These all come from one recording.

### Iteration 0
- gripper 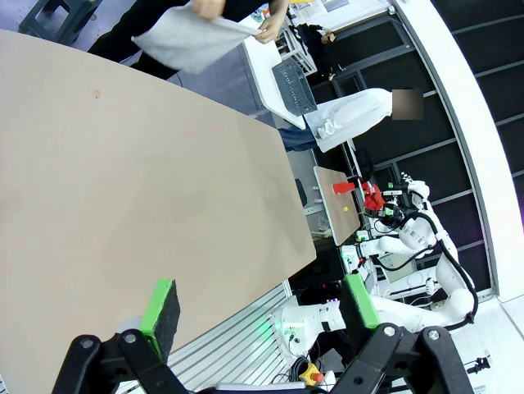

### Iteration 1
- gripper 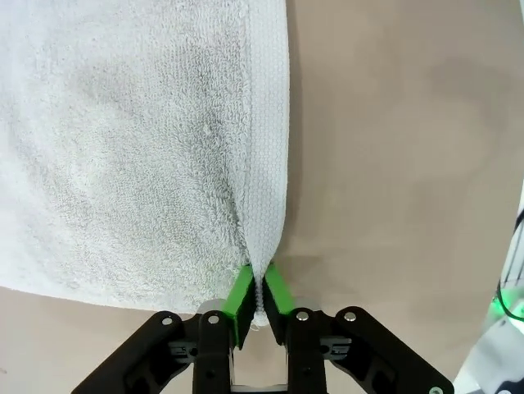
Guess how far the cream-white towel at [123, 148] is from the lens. The cream-white towel at [123, 148] has a depth from the camera of 0.4 feet.
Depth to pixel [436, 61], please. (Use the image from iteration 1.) In camera coordinates, pixel [436, 61] has a depth of 0.4 feet.
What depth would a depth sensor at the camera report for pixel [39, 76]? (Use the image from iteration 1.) The camera is separated from pixel [39, 76] by 0.4 feet.
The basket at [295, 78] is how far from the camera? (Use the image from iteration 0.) The estimated depth of the basket at [295, 78] from the camera is 4.9 feet.
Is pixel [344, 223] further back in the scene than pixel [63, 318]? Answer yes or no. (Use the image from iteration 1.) no
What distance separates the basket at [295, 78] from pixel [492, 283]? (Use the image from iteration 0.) In the real scene, the basket at [295, 78] and pixel [492, 283] are separated by 12.1 feet, point to point.
